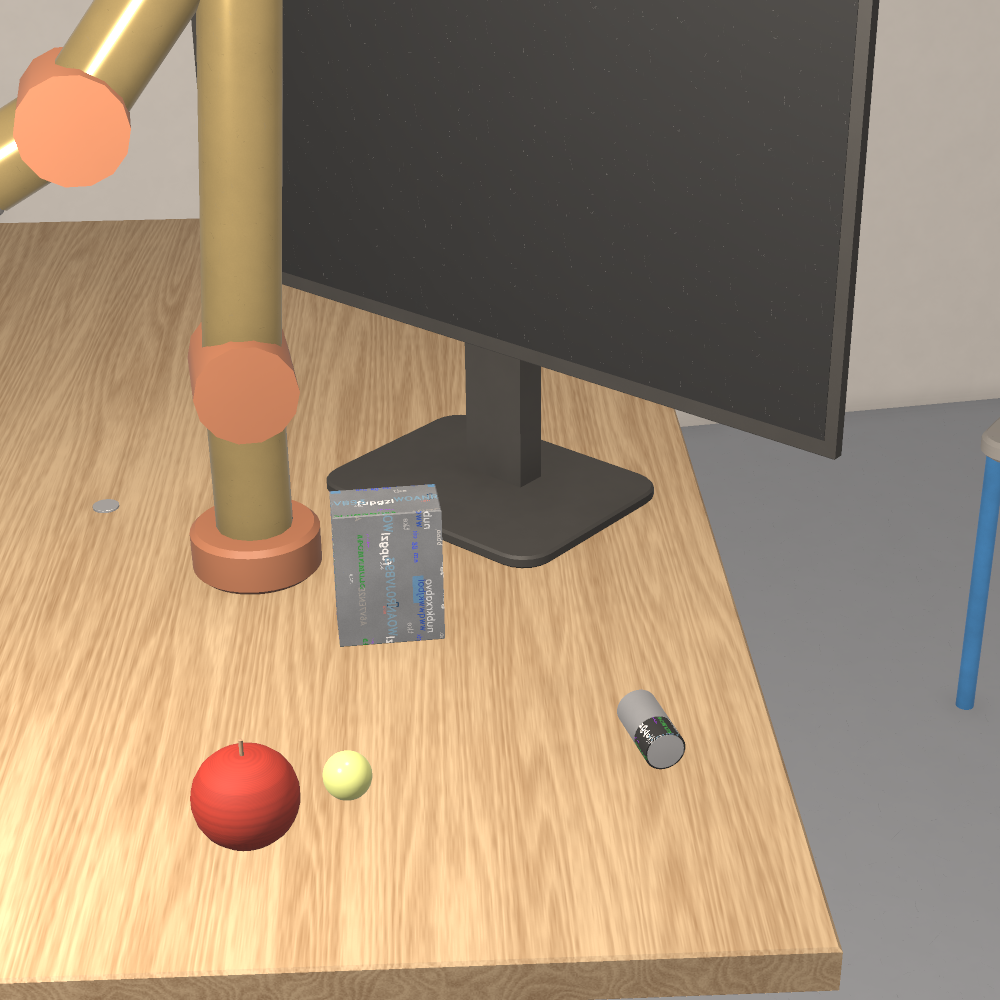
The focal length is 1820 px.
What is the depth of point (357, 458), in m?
1.460
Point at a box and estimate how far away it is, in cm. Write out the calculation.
Location: (388, 564)
Edges: (384, 488), (393, 642)
Size in the image = √((393 - 384)² + (642 - 488)²) = 154 px
Actual size ≈ 10.6 cm
Distance from the camera = focal length × actual size / size in the image = 1820 × 10.6 / 154 = 125.3 cm
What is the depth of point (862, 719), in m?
2.807
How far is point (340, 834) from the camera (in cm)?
104.3
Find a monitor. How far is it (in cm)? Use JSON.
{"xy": [582, 224], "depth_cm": 126.1}
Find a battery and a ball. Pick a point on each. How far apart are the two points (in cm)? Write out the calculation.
Battery: at (651, 729), depth ≈ 109.1 cm
Ball: at (347, 775), depth ≈ 105.5 cm
Offset across the image ≈ 18.1 cm
Depth offset = 109.1 - 105.5 = 3.6 cm
Total distance = √(offset across the image² + depth offset²) = √(18.1² + 3.6²) = 18.5 cm
